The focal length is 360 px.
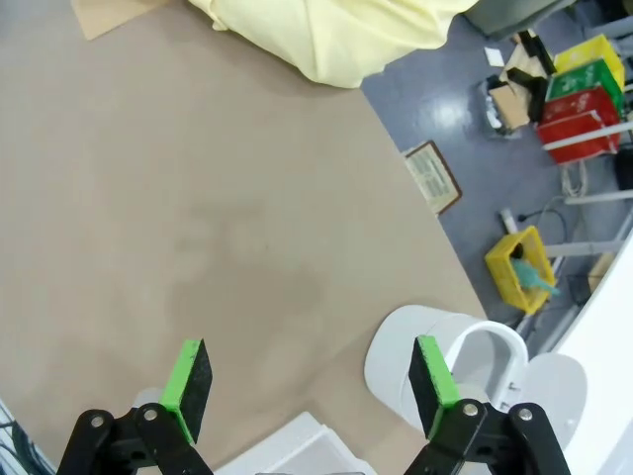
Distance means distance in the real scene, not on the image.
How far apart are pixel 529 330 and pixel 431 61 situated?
1.493 metres

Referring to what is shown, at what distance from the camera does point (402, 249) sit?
17.25 inches

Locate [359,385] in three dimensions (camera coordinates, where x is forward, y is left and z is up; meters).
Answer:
(0.418, -0.051, -0.170)

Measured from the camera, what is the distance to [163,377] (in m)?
0.349

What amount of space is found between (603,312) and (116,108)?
0.947 meters

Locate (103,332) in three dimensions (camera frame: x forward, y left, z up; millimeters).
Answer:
(329, 229, -91)

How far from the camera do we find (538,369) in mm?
305

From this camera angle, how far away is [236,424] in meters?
0.371

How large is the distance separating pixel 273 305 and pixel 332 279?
74 mm

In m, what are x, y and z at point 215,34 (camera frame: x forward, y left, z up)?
(0.368, 0.123, 0.256)

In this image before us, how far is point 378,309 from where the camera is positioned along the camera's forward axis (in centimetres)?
42.7

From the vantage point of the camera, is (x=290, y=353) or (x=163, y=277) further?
(x=290, y=353)

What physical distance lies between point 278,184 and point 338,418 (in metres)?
0.289

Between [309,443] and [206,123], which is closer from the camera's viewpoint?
[309,443]

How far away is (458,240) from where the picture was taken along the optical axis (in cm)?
156.0

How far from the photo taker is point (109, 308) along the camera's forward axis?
33.3 cm

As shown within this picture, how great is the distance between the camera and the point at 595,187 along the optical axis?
6.448 feet

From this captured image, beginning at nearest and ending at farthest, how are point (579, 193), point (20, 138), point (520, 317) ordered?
point (20, 138) → point (520, 317) → point (579, 193)

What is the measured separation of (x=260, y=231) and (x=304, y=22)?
0.231 metres

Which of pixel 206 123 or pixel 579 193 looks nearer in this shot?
pixel 206 123

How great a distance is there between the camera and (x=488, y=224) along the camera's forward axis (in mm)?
1631

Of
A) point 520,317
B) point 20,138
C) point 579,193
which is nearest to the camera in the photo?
point 20,138

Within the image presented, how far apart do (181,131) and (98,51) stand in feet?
0.514
